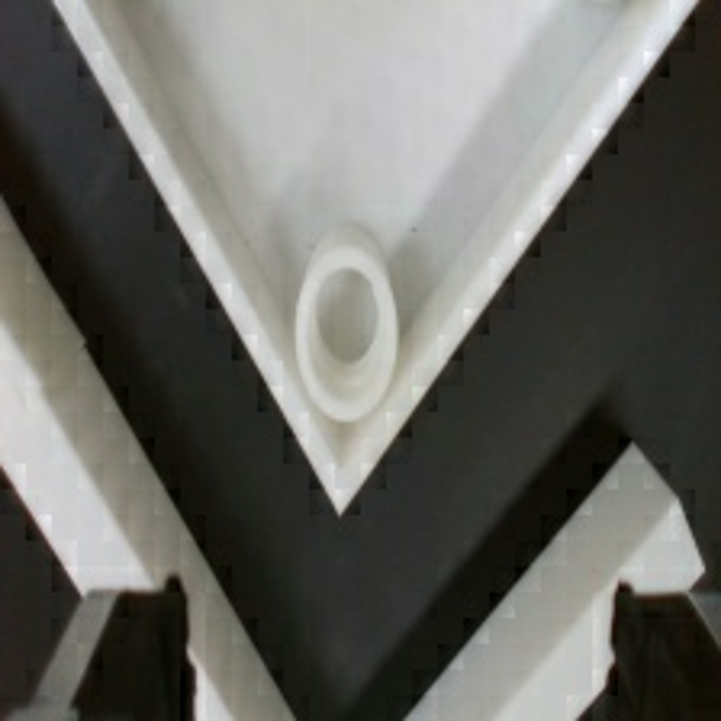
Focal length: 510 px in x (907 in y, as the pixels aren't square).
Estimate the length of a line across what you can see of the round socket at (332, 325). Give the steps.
True span ≈ 3.2 cm
Edges: (294, 325), (397, 325)
Apparent span = 397 - 294 = 103 px
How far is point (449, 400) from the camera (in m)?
0.193
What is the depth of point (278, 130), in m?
0.173
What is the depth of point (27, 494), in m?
0.164
